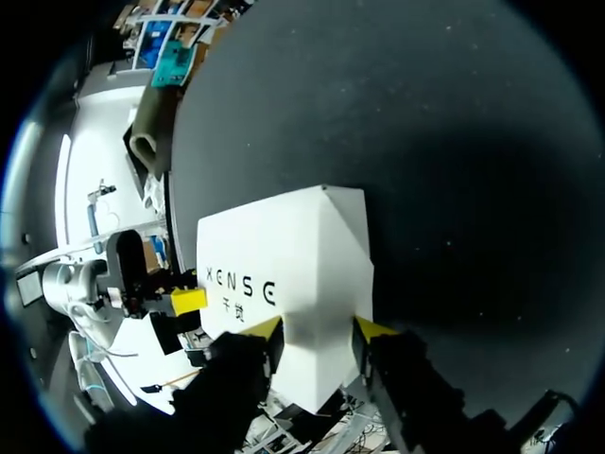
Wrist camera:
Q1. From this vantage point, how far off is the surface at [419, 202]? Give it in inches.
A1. 4 inches

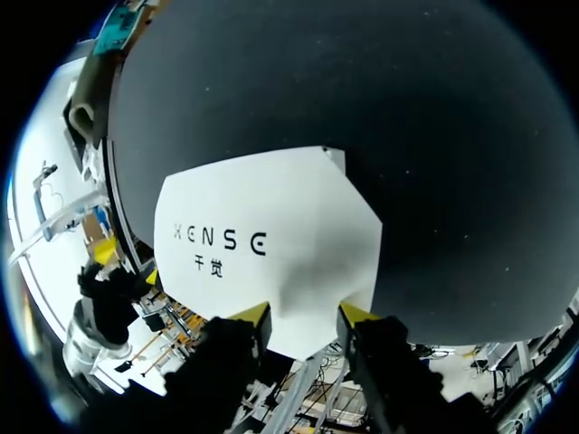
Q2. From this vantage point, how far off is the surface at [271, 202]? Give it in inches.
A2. 5 inches

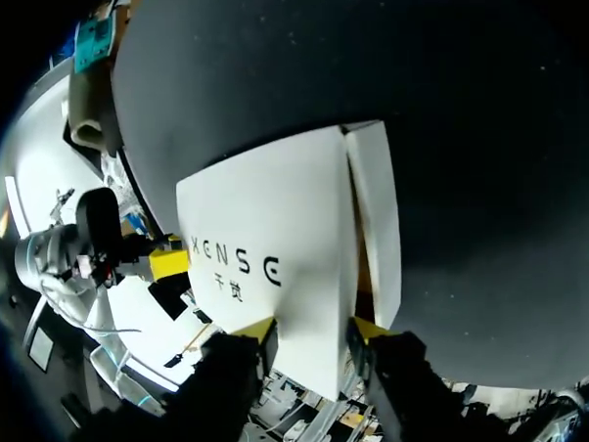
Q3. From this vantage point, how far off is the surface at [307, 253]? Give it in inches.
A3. 4 inches

